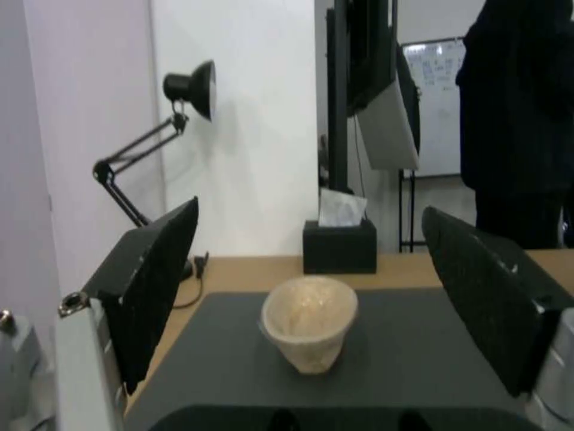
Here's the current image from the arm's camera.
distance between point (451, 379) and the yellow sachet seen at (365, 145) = Not in view
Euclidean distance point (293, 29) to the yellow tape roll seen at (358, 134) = Yellow tape roll not found
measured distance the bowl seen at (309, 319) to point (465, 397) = 250 millimeters
